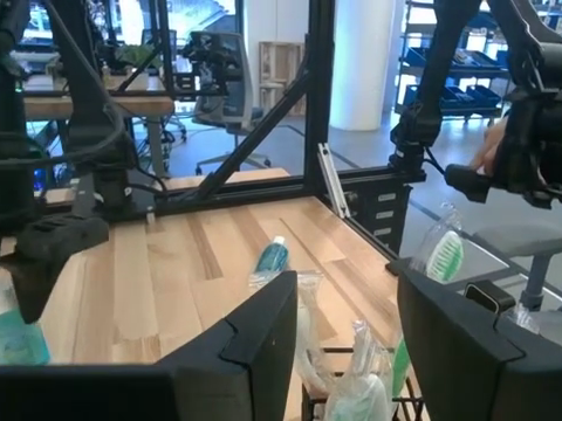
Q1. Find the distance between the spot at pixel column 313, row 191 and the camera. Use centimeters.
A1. 75.6cm

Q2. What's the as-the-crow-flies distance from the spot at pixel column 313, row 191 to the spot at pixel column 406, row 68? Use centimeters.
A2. 401.3cm

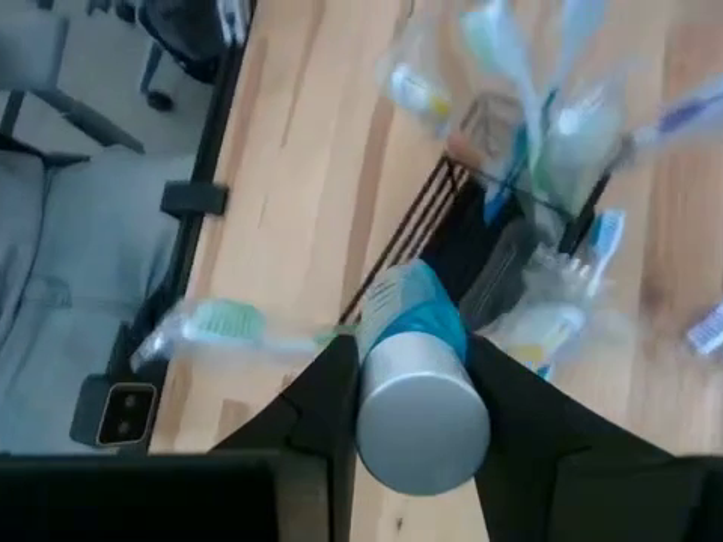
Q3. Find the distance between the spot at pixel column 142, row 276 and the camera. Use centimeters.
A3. 61.2cm

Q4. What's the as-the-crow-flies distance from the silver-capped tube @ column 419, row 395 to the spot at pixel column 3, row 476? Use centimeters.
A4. 5.6cm

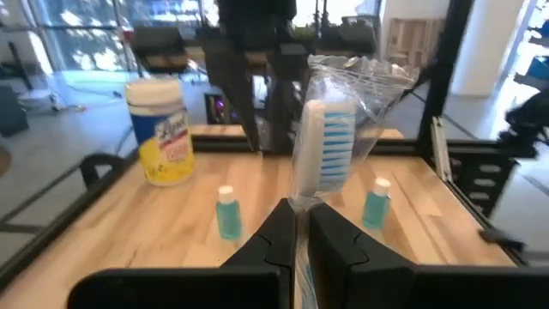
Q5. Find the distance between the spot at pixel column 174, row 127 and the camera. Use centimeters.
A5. 52.4cm

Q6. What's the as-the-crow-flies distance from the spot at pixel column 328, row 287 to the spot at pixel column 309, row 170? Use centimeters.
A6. 3.5cm

